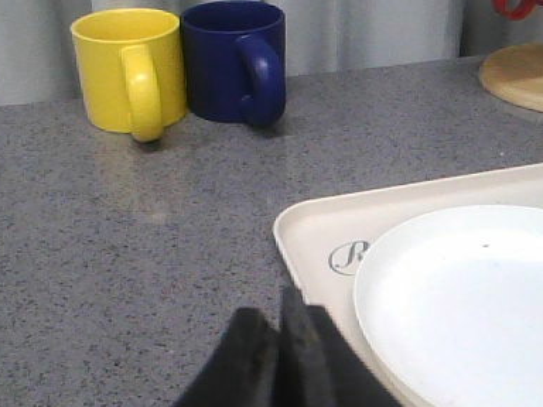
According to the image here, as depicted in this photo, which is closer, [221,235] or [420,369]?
[420,369]

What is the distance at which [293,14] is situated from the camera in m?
0.642

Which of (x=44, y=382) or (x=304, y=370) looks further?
(x=44, y=382)

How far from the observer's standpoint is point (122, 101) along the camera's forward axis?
1.814ft

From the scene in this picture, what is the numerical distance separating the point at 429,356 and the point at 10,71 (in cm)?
44.9

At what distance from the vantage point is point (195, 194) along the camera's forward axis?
49.3 centimetres

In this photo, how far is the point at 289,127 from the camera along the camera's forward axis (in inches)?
22.70

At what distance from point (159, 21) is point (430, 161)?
10.08 inches

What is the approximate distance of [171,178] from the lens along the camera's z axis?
0.510m

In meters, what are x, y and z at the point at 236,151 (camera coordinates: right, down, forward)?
(-0.027, -0.041, 0.543)

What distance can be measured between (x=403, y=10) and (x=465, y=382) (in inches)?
16.72

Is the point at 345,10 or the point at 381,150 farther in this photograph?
the point at 345,10

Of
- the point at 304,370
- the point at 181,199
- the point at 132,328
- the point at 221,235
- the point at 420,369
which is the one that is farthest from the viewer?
the point at 181,199

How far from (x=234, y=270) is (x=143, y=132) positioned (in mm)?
166

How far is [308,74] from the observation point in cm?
67.7

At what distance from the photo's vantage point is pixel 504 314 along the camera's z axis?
1.235 feet

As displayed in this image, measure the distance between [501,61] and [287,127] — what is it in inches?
9.10

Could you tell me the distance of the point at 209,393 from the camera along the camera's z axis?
0.090m

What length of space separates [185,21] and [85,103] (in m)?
0.111

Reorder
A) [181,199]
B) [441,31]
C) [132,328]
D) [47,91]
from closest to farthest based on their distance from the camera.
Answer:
[132,328] → [181,199] → [47,91] → [441,31]

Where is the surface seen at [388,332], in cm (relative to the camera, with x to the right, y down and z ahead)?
(6.1, 6.8, 36.5)

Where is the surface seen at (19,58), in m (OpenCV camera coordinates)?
(-0.221, -0.127, 0.611)

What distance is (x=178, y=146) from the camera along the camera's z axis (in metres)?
0.554
